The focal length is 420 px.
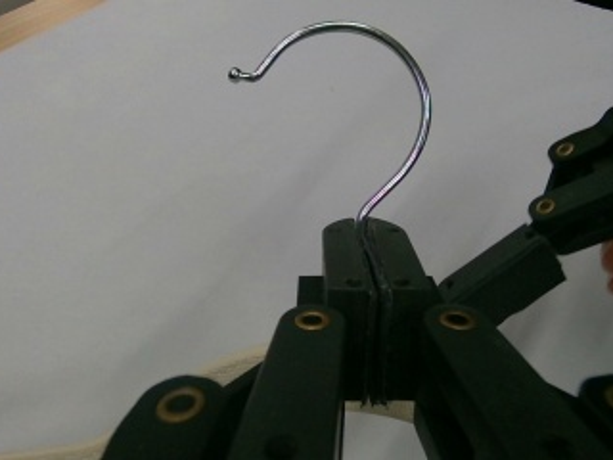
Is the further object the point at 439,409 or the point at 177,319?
the point at 177,319

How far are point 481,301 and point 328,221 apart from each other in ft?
0.369

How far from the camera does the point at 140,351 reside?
0.182 metres

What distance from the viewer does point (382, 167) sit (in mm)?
236

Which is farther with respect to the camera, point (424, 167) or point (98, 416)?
point (424, 167)

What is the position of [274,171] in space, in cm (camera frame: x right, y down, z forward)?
(-1.8, -3.3, 23.8)

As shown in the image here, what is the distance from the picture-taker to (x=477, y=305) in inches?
4.45

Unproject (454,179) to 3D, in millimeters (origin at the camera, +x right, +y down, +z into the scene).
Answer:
(83, -28, 229)

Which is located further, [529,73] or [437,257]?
[529,73]

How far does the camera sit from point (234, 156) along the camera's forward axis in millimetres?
245

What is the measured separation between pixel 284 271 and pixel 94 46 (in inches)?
9.57

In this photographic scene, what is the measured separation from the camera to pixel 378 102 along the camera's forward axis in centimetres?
26.8

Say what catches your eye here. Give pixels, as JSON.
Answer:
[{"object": "hook", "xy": [424, 114]}]

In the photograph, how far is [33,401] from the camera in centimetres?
17.1

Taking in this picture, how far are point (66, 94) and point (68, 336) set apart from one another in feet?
0.582

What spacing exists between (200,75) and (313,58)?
8.1cm

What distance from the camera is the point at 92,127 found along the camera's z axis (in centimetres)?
26.4

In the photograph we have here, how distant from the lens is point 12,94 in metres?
0.284
